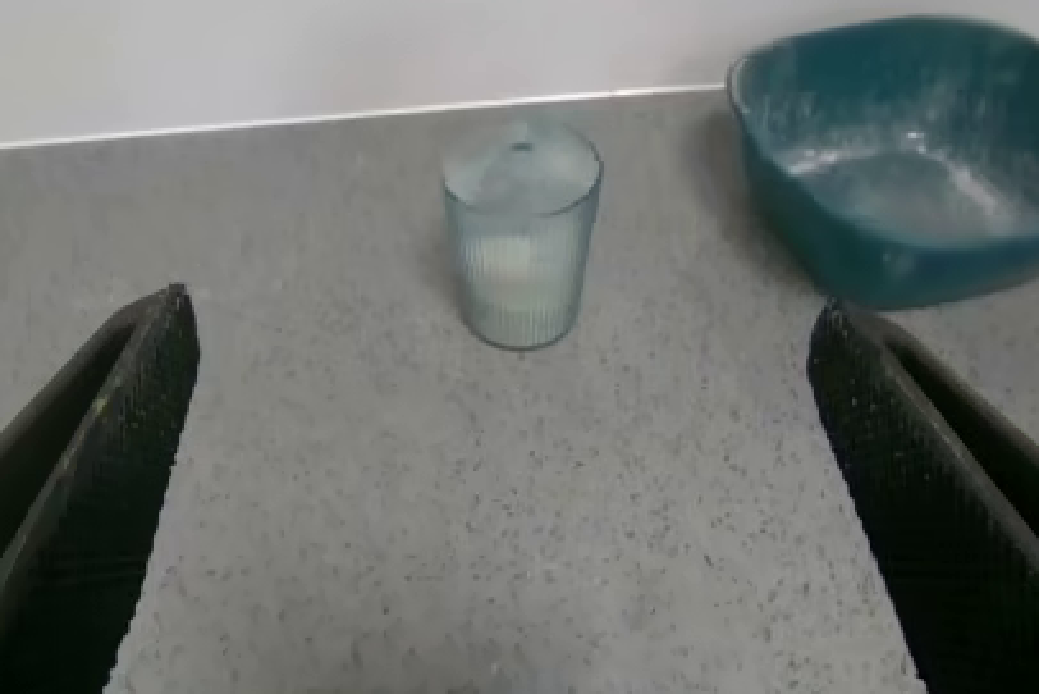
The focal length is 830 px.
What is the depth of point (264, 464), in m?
0.451
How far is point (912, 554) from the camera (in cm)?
9.5
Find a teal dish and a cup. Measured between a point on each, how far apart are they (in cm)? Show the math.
Teal dish: at (945, 152), depth ~ 55.7 cm
Cup: at (520, 234), depth ~ 41.2 cm
Difference across the image ~ 31.5 cm
Depth difference = 55.7 - 41.2 = 14.5 cm
Total distance = sqrt(difference across the image**2 + depth difference**2) = sqrt(31.5**2 + 14.5**2) = 34.7 cm
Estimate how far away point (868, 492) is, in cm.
10.5
